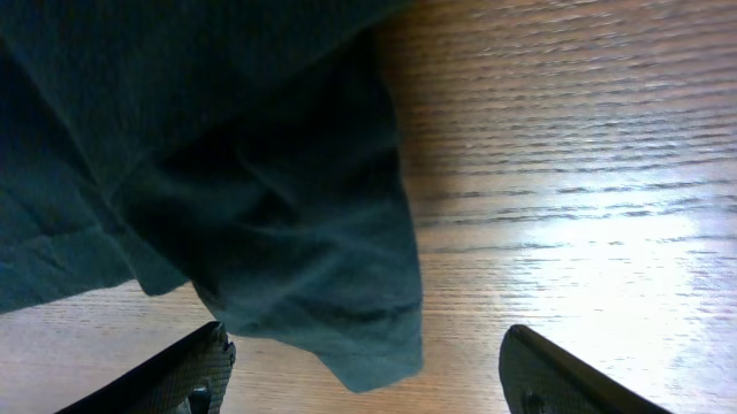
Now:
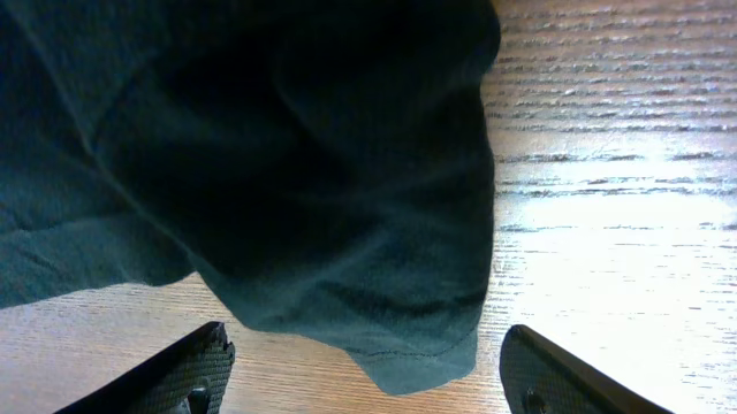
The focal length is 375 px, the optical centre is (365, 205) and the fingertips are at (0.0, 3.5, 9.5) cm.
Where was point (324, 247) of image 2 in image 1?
[286, 268]
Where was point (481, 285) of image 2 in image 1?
[414, 298]
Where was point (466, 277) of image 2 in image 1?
[401, 291]
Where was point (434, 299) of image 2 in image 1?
[378, 308]
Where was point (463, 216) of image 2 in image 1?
[390, 244]
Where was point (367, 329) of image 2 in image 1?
[326, 333]
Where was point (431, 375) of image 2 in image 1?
[384, 374]
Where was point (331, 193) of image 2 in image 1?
[287, 228]
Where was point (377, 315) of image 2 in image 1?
[332, 321]
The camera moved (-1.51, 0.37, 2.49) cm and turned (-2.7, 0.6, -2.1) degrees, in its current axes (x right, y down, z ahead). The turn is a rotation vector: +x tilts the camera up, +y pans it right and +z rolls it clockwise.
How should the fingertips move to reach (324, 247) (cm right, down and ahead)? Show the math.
Same point in image 1: (286, 268)
Lens distortion: small
Corrected for the turn = (286, 268) rotated by (2.7, -0.6, 2.1) degrees = (280, 247)
Disparity in x = 280 − 324 = -44 px
Pixels from centre = 280 − 365 = -85 px
Depth = (focal length × move right − pixels from centre × move ahead) / disparity = (375 × (-1.51) − (-85) × 2.49) / (-44) = (-566.25 − (-211.65)) / (-44) = -354.6 / (-44) = 8.1 cm
Right of the camera = (x − centre x) × depth / focal length = (324 − 365) × 8.1 / 375 = -0.9 cm
Down from the camera = (y − centre y) × depth / focal length = (247 − 205) × 8.1 / 375 = 0.9 cm
Offset = (right, down, depth) − fingertips = (-0.9, 0.9, 8.1) − (0.0, 3.5, 9.5) = (-0.9, -2.6, -1.4) cm
Between the fingers? no
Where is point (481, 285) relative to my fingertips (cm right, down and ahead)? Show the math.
Same point in image 1: (414, 298)
Lens distortion: small
Corrected for the turn = (414, 298) rotated by (2.7, -0.6, 2.1) degrees = (406, 281)
Disparity in x = 406 − 481 = -75 px
Pixels from centre = 406 − 365 = 41 px
Depth = (focal length × move right − pixels from centre × move ahead) / disparity = (375 × (-1.51) − 41 × 2.49) / (-75) = (-566.25 − 102.09) / (-75) = -668.34 / (-75) = 8.9 cm
Right of the camera = (x − centre x) × depth / focal length = (481 − 365) × 8.9 / 375 = 2.8 cm
Down from the camera = (y − centre y) × depth / focal length = (285 − 205) × 8.9 / 375 = 1.9 cm
Offset = (right, down, depth) − fingertips = (2.8, 1.9, 8.9) − (0.0, 3.5, 9.5) = (2.8, -1.6, -0.6) cm
Between the fingers? maybe
